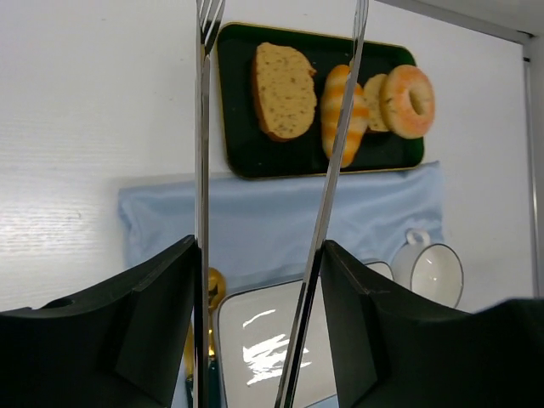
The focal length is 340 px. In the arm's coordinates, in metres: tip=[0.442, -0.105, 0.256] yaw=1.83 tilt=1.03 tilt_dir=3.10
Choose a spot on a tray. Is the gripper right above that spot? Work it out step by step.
Tray: pixel (253, 156)
Spot straight below the gripper: (171, 237)
Gap right in the image: about 0.092 m
Gap up in the image: about 0.097 m
Image right, in the arm's axes = (cos(yaw), sin(yaw)) = (cos(1.83), sin(1.83)) = (-0.256, 0.967)
Image up, in the arm's axes = (-sin(yaw), cos(yaw)) = (-0.967, -0.256)
Move = gap right * image right + gap up * image up = 0.092 * (-0.256, 0.967) + 0.097 * (-0.967, -0.256) = (-0.117, 0.064) m
New position = tip + move = (0.442, -0.105) + (-0.117, 0.064) = (0.325, -0.041) m
Distance to move = sqrt((-0.117)^2 + 0.064^2) = 0.133 m
Lined up (within 0.02 m)? 0.133 >= 0.02, so no
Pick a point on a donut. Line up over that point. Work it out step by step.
Donut: pixel (406, 95)
Spot straight below the gripper: (171, 237)
Gap right in the image: about 0.282 m
Gap up in the image: about 0.187 m
Image right, in the arm's axes = (cos(yaw), sin(yaw)) = (cos(1.83), sin(1.83)) = (-0.256, 0.967)
Image up, in the arm's axes = (-sin(yaw), cos(yaw)) = (-0.967, -0.256)
Move = gap right * image right + gap up * image up = 0.282 * (-0.256, 0.967) + 0.187 * (-0.967, -0.256) = (-0.253, 0.225) m
New position = tip + move = (0.442, -0.105) + (-0.253, 0.225) = (0.189, 0.120) m
Distance to move = sqrt((-0.253)^2 + 0.225^2) = 0.339 m
Already lined up (within 0.02 m)? 0.339 >= 0.02, so no
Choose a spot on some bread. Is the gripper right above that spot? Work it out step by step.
Bread: pixel (282, 72)
Spot straight below the gripper: (171, 237)
Gap right in the image: about 0.114 m
Gap up in the image: about 0.193 m
Image right, in the arm's axes = (cos(yaw), sin(yaw)) = (cos(1.83), sin(1.83)) = (-0.256, 0.967)
Image up, in the arm's axes = (-sin(yaw), cos(yaw)) = (-0.967, -0.256)
Move = gap right * image right + gap up * image up = 0.114 * (-0.256, 0.967) + 0.193 * (-0.967, -0.256) = (-0.216, 0.061) m
New position = tip + move = (0.442, -0.105) + (-0.216, 0.061) = (0.226, -0.044) m
Distance to move = sqrt((-0.216)^2 + 0.061^2) = 0.224 m
Lined up (within 0.02 m)? 0.224 >= 0.02, so no
